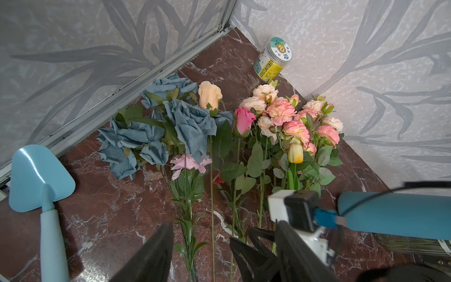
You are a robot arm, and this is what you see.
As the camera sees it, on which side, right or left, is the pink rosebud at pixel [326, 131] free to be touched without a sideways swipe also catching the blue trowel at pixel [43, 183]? Right
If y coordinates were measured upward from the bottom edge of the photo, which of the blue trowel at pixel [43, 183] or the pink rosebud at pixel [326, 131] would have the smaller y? The blue trowel
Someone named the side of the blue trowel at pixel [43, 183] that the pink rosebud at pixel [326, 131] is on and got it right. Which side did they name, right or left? Right
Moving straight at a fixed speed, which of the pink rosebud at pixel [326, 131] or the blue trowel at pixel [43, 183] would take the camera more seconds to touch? The pink rosebud
